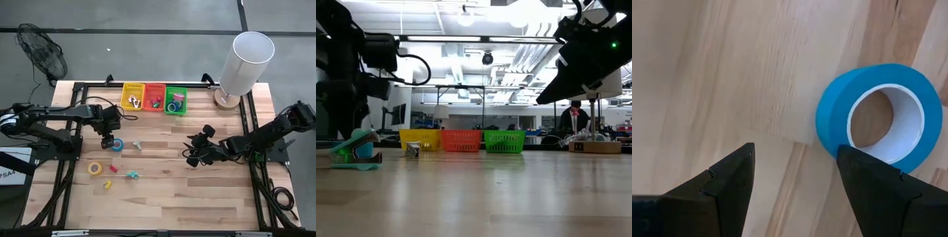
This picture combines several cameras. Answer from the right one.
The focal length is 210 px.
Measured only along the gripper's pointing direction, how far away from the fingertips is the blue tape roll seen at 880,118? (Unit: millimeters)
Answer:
approximately 30 mm
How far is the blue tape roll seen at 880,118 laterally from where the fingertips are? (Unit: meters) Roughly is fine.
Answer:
right 0.05 m
